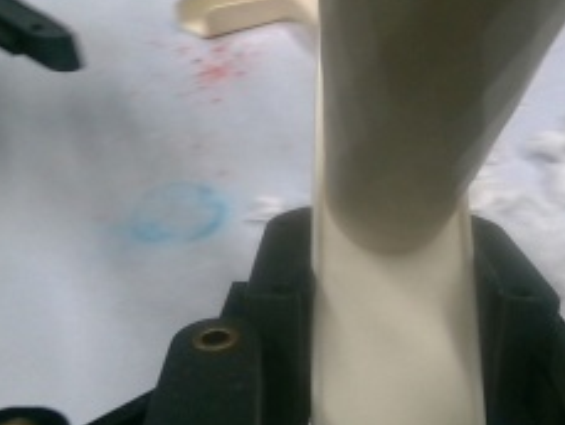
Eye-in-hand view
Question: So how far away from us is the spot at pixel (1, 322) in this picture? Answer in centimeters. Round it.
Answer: approximately 26 cm

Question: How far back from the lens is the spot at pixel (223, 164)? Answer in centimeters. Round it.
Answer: approximately 32 cm

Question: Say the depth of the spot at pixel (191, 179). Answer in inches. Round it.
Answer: approximately 12 in

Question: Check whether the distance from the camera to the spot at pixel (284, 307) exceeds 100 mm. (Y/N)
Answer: N

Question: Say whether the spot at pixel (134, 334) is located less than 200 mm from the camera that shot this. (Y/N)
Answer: N

